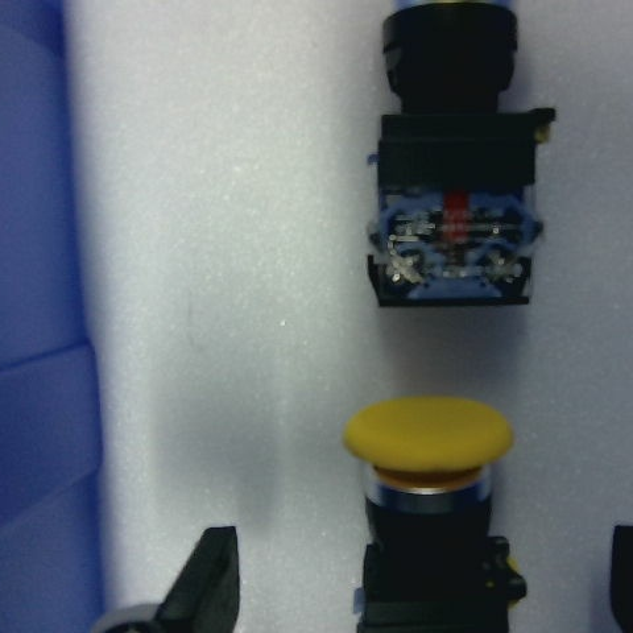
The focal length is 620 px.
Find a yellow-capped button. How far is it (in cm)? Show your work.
Position in the image: (480, 438)
Edge pixels: (344, 435), (512, 435)
Size in pixels = 512 - 344 = 168 px
True size ≈ 4.2 cm
Depth = focal length * true size / size in pixels = 620 * 4.2 / 168 = 15.5 cm
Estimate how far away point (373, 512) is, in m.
0.152
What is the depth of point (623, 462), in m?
0.178
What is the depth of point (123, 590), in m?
0.186
